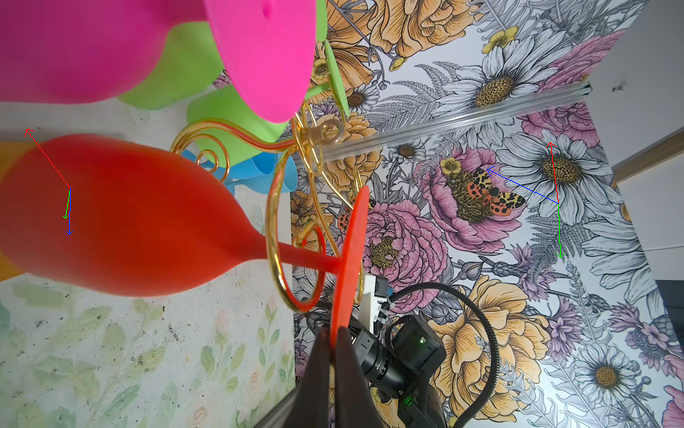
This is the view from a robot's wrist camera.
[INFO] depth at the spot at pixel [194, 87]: 19.5 cm.
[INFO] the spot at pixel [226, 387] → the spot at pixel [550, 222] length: 88.8 cm.
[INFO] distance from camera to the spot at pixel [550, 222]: 67.1 cm.
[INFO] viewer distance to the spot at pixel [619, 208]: 63.2 cm.
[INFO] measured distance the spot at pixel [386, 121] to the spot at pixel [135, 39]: 77.0 cm.
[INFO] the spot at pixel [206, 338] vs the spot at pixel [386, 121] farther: The spot at pixel [386, 121].
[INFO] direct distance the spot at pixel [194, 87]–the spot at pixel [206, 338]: 42.1 cm.
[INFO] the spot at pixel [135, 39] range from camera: 9.6 cm.
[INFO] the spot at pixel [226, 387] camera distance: 46.9 cm.
